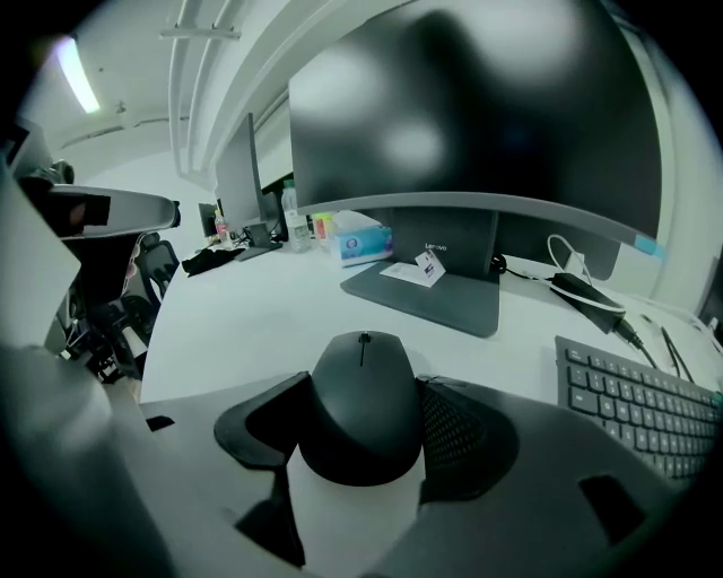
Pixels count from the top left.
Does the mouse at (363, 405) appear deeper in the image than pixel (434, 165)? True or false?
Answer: False
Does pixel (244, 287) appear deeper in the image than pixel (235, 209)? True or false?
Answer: False
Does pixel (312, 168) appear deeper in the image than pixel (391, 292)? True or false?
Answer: True
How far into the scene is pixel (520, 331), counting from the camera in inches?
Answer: 5.5 inches
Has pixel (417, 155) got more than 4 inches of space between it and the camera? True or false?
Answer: True
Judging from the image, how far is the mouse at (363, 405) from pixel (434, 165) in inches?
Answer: 8.6 inches
